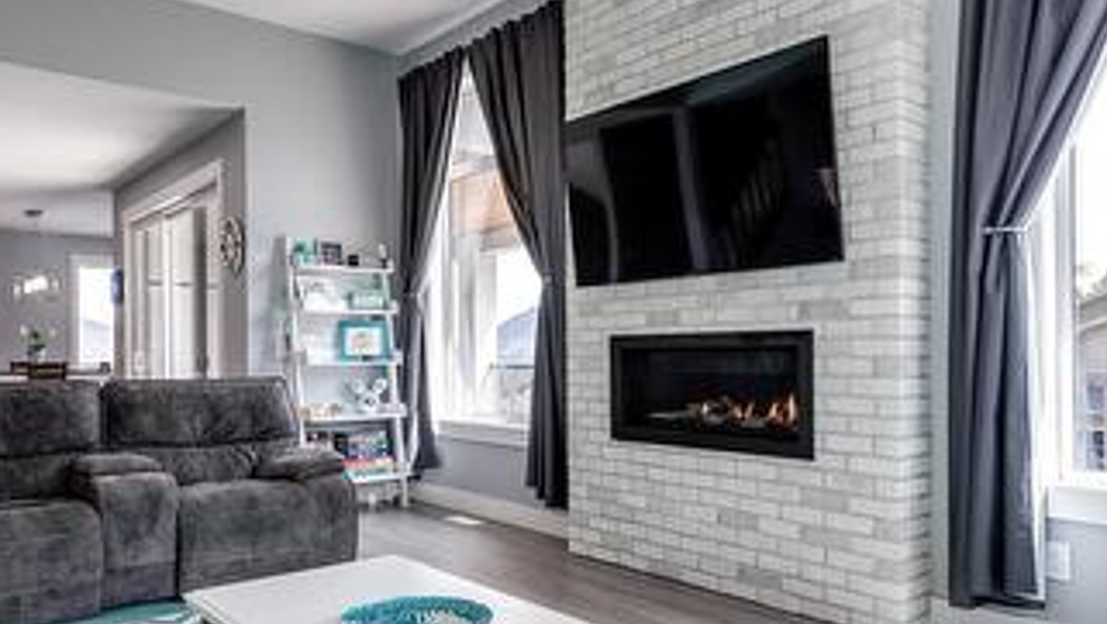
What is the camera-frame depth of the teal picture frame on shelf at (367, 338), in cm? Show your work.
Edges: (337, 341), (391, 341)
Real size across the view ≈ 34.4 cm
Apparent size = 391 - 337 = 54 px
Focal length ≈ 840 px
Depth = focal length * real size / apparent size = 840 * 34.4 / 54 = 535.1 cm
